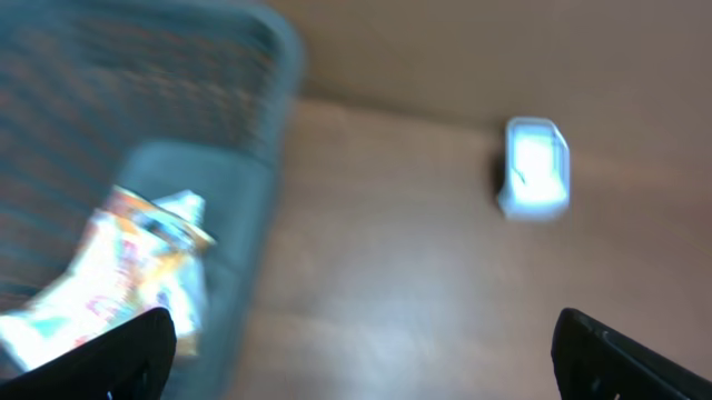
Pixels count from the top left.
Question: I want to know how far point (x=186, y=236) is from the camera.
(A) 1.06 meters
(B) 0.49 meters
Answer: (B)

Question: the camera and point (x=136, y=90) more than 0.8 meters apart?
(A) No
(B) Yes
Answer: (A)

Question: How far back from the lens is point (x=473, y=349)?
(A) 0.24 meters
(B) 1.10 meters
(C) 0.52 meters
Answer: (C)

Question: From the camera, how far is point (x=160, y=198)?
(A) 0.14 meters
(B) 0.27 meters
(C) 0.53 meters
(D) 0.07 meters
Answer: (C)

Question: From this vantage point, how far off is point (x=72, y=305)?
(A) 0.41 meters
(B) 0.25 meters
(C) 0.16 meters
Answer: (A)

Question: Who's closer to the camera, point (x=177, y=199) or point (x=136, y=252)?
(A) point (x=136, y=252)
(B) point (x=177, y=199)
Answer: (A)

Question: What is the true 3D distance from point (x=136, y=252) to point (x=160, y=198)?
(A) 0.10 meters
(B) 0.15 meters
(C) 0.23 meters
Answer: (A)

